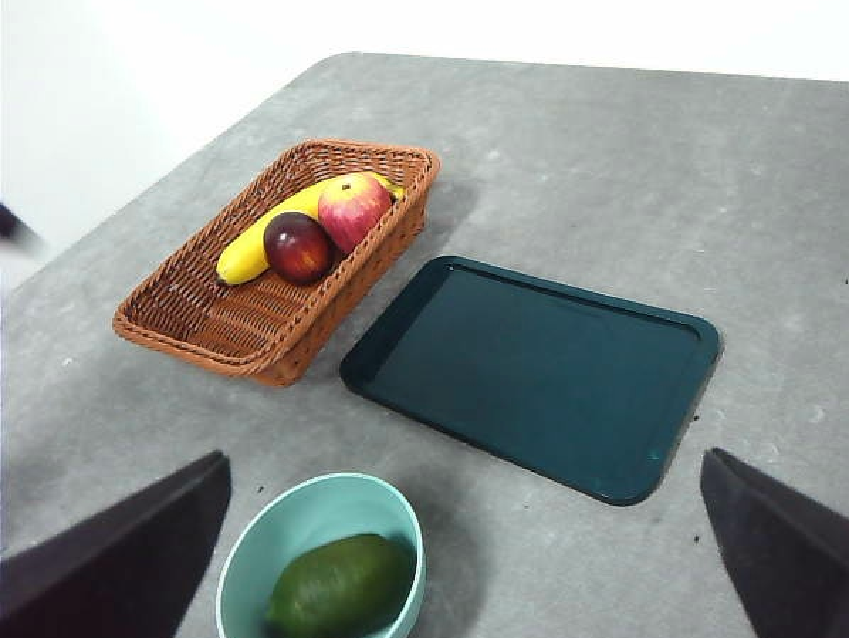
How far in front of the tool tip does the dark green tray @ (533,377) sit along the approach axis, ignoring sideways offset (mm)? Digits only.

333

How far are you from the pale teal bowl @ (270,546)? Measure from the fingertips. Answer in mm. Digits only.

314

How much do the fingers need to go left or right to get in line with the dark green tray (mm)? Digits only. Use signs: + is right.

+51

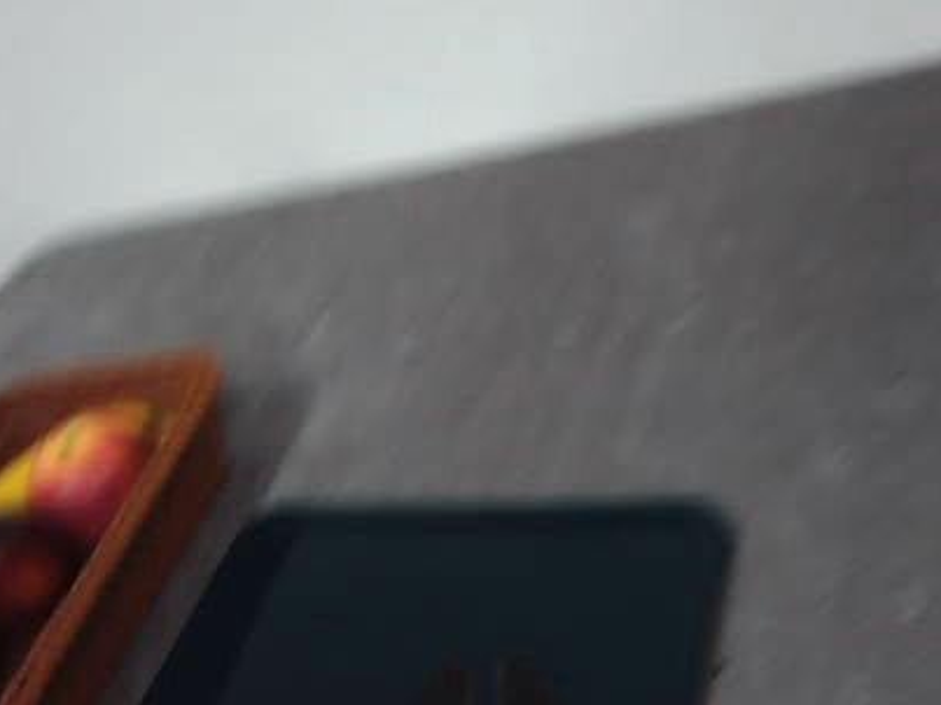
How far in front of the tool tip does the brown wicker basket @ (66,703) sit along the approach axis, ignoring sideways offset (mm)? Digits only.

319

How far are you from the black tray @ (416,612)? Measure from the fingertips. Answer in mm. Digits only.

374

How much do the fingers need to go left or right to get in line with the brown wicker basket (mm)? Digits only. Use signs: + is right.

-196

